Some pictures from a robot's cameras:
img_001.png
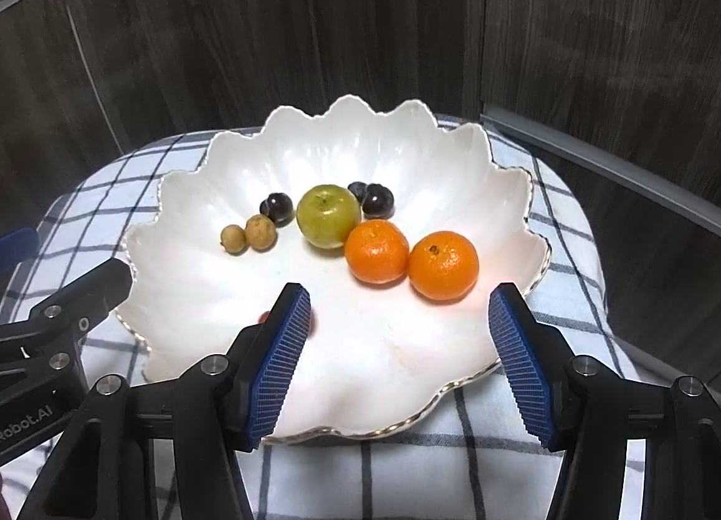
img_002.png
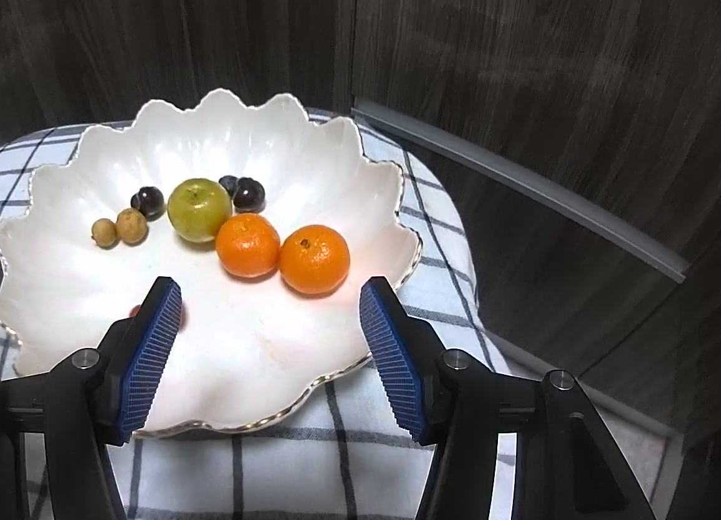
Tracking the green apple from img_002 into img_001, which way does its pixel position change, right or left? Right
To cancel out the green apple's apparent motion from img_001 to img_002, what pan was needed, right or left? Left
